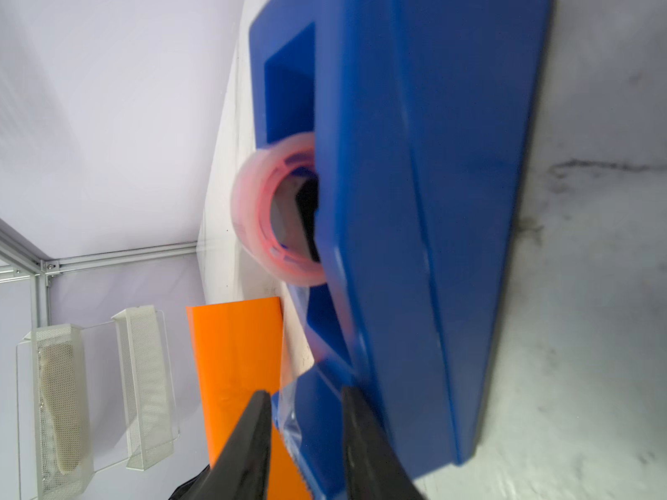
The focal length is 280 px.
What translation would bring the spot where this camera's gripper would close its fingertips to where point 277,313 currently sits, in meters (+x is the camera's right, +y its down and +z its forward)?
(-0.045, 0.012, 0.183)

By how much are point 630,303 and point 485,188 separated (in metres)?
0.043

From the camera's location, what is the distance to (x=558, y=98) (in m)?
0.083

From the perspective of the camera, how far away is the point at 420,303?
0.080m

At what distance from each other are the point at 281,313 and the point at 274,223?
218 mm

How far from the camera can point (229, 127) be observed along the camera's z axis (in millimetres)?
343

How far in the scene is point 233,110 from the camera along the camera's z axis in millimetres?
321

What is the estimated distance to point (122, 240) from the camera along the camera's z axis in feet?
2.250

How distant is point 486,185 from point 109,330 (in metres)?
0.907

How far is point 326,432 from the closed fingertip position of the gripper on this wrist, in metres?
0.015

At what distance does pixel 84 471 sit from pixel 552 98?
0.881 meters

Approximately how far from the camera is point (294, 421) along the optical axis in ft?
0.343

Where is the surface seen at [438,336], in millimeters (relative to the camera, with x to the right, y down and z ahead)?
(30, 23, 87)

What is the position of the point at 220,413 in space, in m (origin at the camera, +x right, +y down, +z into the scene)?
(-0.101, 0.135, 0.244)

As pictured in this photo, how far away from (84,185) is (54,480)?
1.779 ft

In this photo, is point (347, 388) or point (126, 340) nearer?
point (347, 388)

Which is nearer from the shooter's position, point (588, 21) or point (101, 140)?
point (588, 21)

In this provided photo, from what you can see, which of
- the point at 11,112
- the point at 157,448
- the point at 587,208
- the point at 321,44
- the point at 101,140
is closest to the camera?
the point at 321,44

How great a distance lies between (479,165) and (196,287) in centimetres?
90.4

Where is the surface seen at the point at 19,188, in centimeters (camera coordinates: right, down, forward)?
(-51.2, -9.3, 40.2)

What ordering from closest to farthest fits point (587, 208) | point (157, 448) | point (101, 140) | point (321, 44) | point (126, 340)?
point (321, 44) → point (587, 208) → point (101, 140) → point (157, 448) → point (126, 340)

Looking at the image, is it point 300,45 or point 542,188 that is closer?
point 300,45

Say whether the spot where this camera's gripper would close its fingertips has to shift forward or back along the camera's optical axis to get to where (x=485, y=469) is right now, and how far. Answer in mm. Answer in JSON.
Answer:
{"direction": "forward", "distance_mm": 24}

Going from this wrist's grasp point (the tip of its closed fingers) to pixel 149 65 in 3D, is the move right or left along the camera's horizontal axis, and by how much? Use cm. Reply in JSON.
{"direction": "left", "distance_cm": 19.8}

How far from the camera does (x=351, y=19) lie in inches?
2.02

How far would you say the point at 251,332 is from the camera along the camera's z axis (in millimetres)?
265

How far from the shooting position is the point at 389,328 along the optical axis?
77mm
